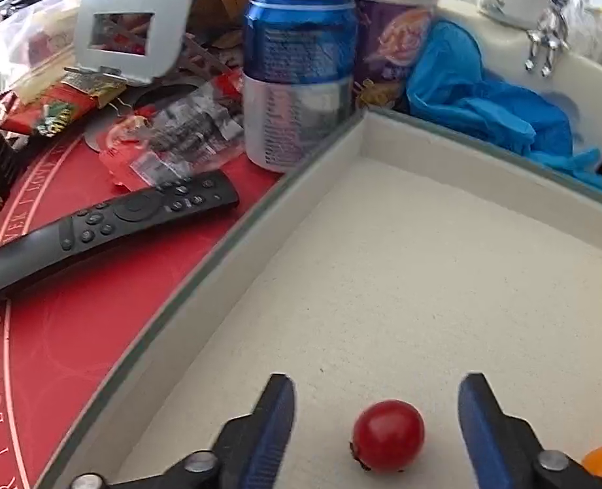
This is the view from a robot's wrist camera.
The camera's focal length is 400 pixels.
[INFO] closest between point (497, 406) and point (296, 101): Point (497, 406)
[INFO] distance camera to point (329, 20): 18.3 centimeters
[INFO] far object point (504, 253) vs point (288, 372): Point (504, 253)
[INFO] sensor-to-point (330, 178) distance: 22.3 centimeters
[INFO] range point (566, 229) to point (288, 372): 18.5 centimeters
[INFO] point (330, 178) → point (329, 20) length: 8.7 centimeters
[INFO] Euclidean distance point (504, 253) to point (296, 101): 13.9 centimeters
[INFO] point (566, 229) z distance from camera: 20.6 centimeters
